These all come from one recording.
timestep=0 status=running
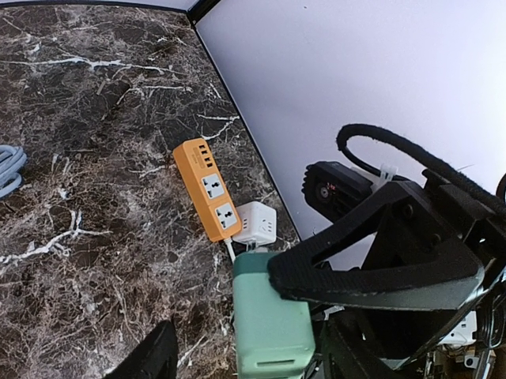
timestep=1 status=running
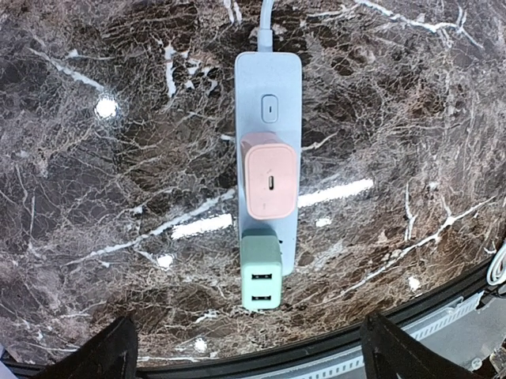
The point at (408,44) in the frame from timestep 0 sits 15.4 in from the camera.
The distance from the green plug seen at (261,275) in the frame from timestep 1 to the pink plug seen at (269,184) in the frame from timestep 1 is 2.3 in.
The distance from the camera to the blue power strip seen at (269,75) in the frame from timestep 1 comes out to 6.4 in.
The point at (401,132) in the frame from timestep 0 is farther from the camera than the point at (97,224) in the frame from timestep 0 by 6.5 in.
